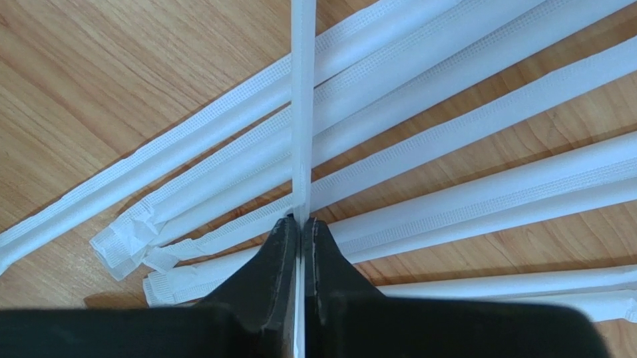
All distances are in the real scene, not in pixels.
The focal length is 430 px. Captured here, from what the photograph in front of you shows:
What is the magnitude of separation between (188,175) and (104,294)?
0.079 m

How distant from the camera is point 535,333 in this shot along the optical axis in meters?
0.033

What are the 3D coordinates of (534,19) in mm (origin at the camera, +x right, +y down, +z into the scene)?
(57, -42, 115)

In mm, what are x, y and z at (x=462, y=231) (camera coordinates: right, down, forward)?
(50, 18, 152)

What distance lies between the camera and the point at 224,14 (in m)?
0.120

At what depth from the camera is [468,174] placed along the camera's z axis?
5.66 inches

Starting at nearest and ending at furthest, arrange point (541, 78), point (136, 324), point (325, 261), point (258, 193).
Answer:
point (136, 324)
point (325, 261)
point (541, 78)
point (258, 193)

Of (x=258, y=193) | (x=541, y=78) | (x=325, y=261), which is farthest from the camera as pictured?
(x=258, y=193)

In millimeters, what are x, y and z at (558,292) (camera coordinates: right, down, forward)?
(90, 43, 166)

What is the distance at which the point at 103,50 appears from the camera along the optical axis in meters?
0.126

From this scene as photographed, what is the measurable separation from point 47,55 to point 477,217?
0.148 metres

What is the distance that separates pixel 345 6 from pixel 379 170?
2.08 inches

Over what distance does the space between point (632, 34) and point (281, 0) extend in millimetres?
96

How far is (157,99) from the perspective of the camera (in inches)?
5.26

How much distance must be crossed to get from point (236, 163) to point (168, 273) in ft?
0.205

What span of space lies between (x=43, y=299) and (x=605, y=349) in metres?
0.212

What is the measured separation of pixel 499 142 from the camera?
0.138 meters

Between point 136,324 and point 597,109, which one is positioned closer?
point 136,324

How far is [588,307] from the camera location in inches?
6.43

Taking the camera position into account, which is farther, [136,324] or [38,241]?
[38,241]

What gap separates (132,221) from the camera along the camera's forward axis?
0.154 metres

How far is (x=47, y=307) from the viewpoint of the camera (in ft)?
0.611

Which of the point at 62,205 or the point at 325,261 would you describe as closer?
the point at 325,261
